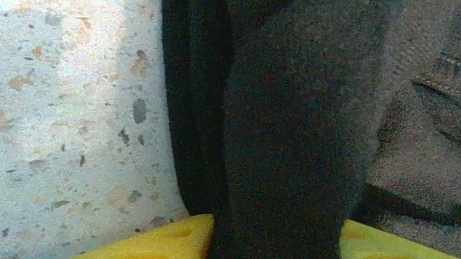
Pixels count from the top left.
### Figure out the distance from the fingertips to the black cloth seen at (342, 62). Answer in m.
about 0.052 metres

